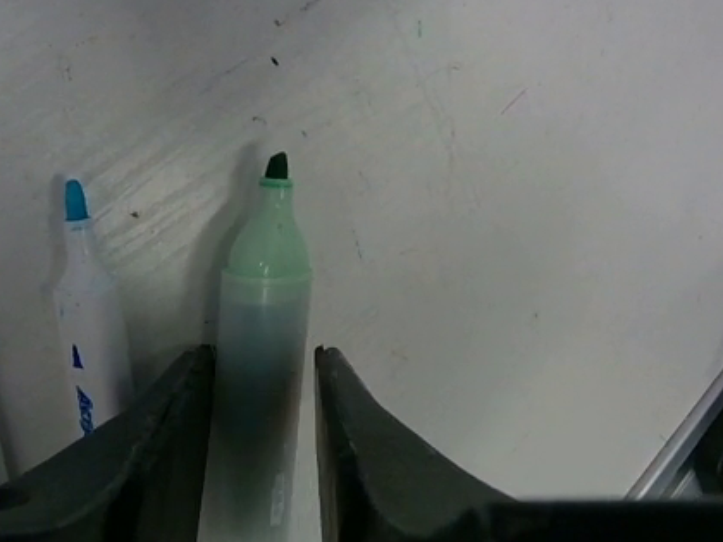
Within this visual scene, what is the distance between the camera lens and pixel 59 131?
0.406 feet

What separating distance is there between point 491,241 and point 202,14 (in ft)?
0.338

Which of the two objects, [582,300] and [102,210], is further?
[582,300]

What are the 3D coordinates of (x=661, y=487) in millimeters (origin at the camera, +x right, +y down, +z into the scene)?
(117, 84, 273)

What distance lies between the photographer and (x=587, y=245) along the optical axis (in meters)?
0.222

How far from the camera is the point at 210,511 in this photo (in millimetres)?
152

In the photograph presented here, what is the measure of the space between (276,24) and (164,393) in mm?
84

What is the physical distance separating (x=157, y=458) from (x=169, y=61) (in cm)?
8.3

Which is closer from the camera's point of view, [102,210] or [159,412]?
[159,412]

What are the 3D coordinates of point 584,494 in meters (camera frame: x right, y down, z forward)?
(0.079, 0.079, 0.247)

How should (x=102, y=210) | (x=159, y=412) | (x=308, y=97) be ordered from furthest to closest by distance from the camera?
(x=308, y=97)
(x=102, y=210)
(x=159, y=412)

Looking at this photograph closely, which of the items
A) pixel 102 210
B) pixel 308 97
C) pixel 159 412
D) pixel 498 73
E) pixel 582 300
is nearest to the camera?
pixel 159 412

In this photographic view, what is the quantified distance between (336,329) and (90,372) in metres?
0.063

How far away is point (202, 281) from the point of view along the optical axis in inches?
5.78

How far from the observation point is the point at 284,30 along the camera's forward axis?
0.482ft

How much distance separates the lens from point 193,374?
0.123 meters

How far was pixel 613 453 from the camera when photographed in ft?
0.828

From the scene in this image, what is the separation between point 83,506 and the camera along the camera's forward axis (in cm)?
6.7

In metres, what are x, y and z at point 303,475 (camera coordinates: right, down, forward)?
(-0.015, 0.052, 0.173)

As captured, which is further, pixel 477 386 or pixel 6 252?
pixel 477 386

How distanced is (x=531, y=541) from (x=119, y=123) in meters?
0.119

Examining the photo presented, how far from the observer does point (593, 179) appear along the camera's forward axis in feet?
0.712

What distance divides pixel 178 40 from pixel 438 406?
122 millimetres
